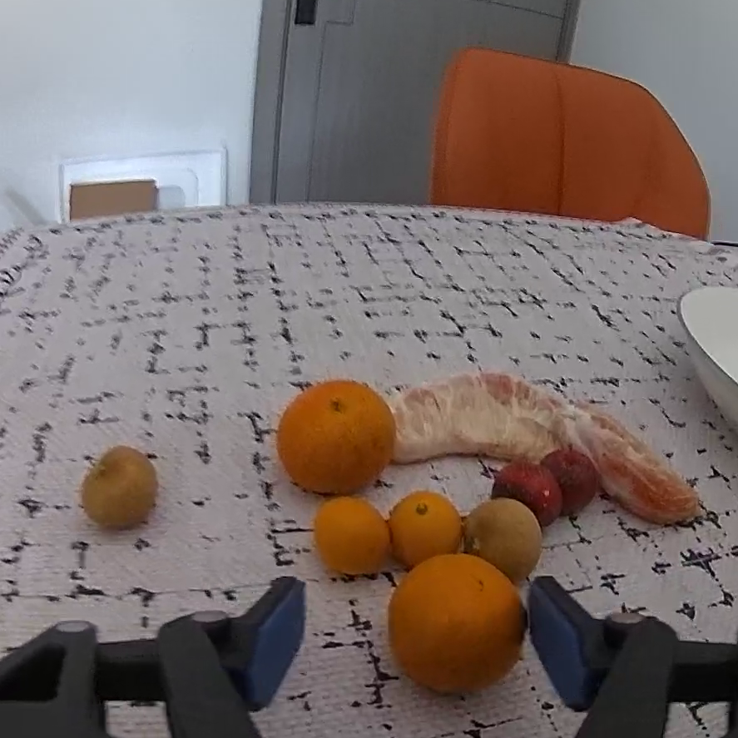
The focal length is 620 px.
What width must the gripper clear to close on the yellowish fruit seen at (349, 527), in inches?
0.9 in
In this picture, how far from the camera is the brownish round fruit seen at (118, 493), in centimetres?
18.2 cm
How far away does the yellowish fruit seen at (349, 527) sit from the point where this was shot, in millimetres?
187 mm
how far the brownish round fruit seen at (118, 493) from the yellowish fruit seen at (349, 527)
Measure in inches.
3.0 in
